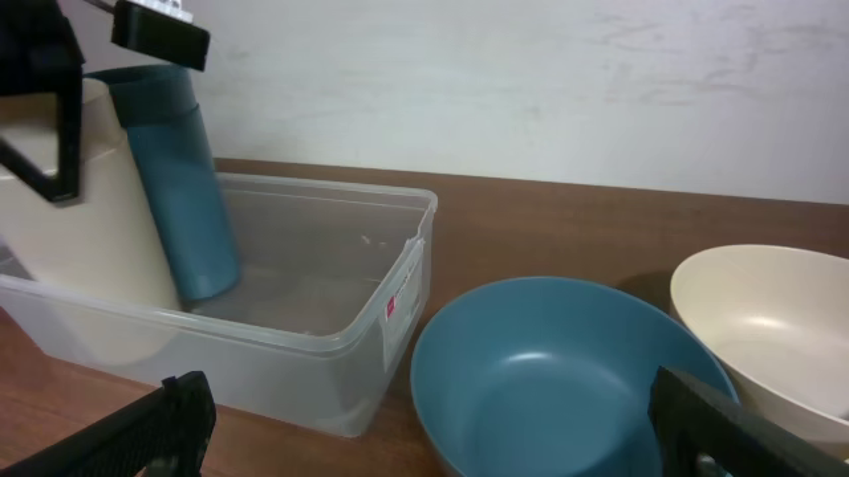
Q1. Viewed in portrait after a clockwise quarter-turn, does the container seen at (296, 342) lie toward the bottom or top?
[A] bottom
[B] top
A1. B

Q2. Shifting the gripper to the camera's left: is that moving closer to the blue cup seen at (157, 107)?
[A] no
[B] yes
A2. B

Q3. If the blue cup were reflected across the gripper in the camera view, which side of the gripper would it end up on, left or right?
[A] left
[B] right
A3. B

